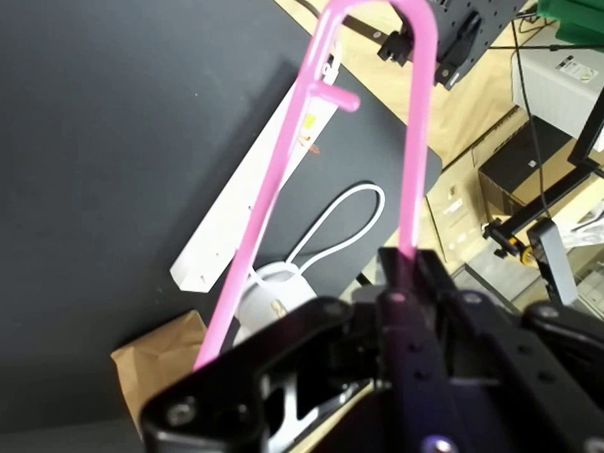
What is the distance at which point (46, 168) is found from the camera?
0.475 meters

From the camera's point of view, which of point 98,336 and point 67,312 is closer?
point 67,312

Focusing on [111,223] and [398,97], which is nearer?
[111,223]

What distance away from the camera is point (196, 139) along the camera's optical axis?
54.7cm

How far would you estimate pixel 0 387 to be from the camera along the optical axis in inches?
24.89

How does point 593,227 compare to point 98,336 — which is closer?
point 98,336

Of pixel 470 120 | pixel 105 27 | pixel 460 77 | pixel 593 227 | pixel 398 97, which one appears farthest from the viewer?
pixel 593 227

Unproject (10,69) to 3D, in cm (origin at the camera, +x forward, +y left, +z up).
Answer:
(40.5, 24.6, 13.3)

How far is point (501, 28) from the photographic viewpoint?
67.0 centimetres

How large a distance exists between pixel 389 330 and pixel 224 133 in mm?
490

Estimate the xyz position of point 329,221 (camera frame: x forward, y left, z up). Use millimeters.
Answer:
(797, -48, 8)

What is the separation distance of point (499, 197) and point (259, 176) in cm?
232.2

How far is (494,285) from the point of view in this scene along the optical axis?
4.301 meters

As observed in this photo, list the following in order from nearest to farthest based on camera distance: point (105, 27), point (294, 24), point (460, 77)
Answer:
1. point (105, 27)
2. point (294, 24)
3. point (460, 77)

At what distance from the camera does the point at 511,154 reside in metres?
2.464

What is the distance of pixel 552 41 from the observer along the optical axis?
1978mm

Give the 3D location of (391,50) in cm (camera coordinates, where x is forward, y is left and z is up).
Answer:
(68.6, -13.4, 26.4)

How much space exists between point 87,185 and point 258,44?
0.793 ft

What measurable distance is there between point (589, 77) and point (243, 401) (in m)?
2.238

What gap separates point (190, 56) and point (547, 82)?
199.3 centimetres

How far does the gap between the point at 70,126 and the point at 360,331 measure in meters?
0.435

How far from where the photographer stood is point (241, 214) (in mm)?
631

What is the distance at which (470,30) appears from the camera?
2.032ft
